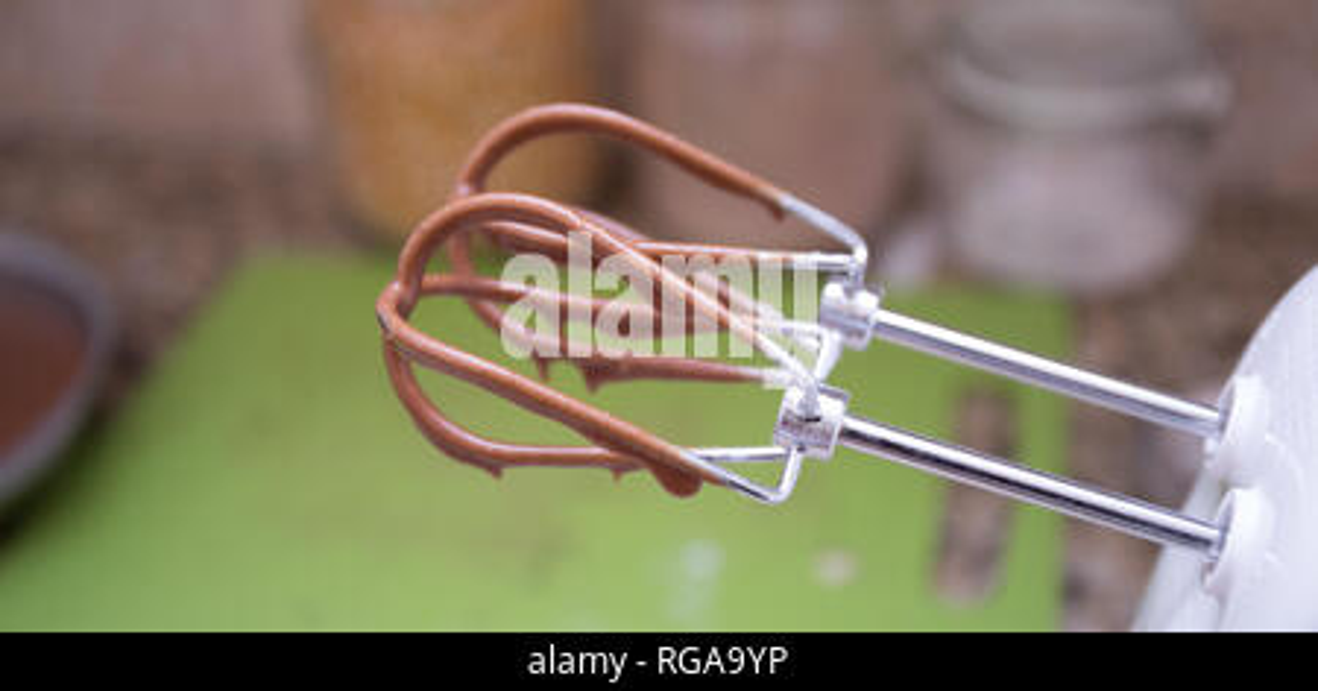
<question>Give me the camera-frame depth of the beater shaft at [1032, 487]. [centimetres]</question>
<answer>Maybe 35.3 centimetres.</answer>
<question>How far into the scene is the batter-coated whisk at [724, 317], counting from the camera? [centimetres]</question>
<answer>35.3 centimetres or so.</answer>
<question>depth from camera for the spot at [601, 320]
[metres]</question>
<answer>Around 0.386 metres.</answer>
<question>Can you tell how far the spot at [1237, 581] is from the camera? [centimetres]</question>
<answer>About 36.5 centimetres.</answer>
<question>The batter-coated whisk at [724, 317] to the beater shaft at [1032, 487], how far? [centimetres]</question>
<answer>About 6.6 centimetres, straight-line.</answer>
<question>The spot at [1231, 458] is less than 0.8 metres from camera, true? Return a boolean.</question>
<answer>True</answer>
